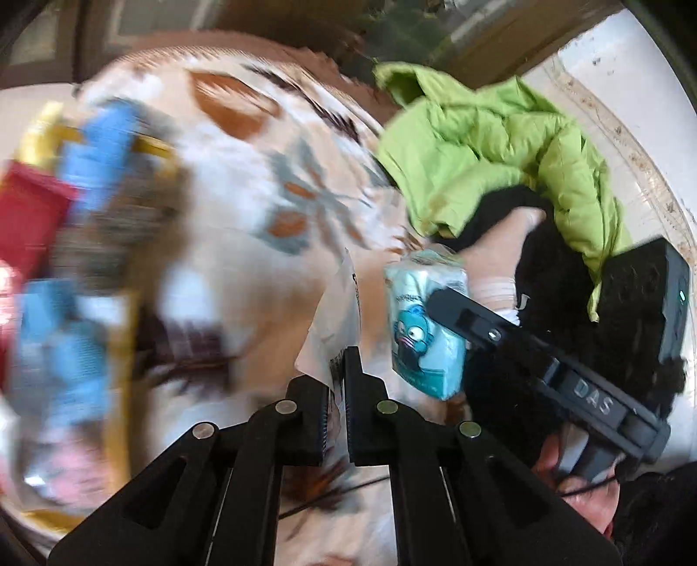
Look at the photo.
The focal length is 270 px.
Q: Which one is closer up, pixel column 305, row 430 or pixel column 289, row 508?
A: pixel column 305, row 430
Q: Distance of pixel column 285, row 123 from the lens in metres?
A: 0.280 m
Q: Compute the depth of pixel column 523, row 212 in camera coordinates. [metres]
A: 0.335 m
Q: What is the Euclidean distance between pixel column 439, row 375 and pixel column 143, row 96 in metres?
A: 0.409 m
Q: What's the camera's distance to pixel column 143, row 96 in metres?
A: 0.197 m
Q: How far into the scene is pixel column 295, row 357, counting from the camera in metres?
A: 0.219 m
